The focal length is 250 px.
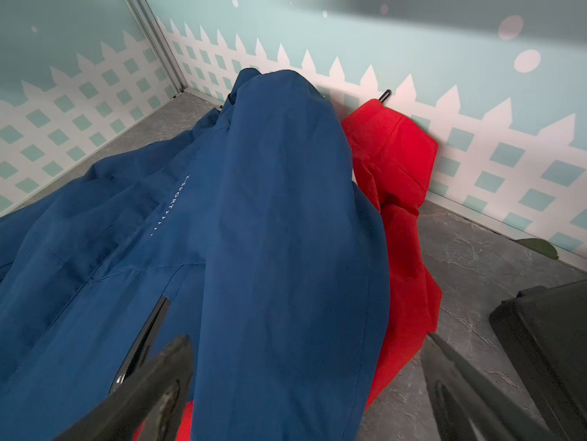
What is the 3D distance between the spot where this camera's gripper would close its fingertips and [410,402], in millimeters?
256

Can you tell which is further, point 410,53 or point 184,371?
point 410,53

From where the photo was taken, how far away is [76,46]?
58.8cm

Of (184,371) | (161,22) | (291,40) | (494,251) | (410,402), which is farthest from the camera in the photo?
(161,22)

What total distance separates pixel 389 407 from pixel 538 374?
14.9cm

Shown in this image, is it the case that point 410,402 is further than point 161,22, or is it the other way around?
point 161,22

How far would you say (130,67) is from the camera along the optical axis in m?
0.677

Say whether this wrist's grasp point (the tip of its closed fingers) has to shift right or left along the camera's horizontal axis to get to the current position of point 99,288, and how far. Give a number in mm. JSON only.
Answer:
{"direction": "left", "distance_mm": 189}

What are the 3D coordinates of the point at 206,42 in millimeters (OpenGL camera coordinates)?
(-205, 393, -585)

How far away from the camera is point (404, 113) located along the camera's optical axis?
382 mm

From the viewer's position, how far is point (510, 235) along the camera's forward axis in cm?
36.6

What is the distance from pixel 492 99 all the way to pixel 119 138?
789mm

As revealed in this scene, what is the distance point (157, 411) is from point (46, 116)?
79.8cm

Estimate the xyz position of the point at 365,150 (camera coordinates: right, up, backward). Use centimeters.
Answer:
(10.9, 9.8, -35.9)

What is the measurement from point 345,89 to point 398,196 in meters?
0.208

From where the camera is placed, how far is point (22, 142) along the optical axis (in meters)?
0.593

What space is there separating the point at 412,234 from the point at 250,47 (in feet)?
1.545

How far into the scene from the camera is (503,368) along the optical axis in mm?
270

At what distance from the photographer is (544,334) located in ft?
0.754

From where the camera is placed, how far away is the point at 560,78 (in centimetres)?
24.1

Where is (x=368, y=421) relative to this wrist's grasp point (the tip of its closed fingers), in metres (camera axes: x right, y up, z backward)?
(0.077, -0.156, -0.174)

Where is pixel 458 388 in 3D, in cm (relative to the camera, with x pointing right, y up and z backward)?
(4.9, -4.7, -7.2)

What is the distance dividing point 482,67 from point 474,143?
0.098 meters

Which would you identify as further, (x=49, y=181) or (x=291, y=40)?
(x=49, y=181)

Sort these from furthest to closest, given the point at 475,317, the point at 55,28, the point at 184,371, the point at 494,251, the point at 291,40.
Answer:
the point at 55,28 > the point at 291,40 > the point at 494,251 > the point at 475,317 > the point at 184,371

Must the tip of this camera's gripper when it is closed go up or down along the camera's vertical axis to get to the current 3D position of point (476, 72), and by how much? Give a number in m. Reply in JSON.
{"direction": "up", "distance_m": 0.217}

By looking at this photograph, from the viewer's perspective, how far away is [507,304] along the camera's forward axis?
0.259 metres
